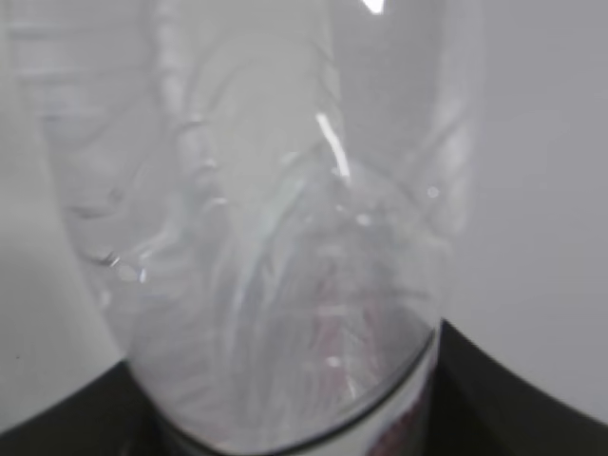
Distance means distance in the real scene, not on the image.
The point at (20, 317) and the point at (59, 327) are 2.4 centimeters apart.
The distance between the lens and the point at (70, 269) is 23.0 centimeters.
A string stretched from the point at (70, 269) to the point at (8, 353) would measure 4.7 centimeters.
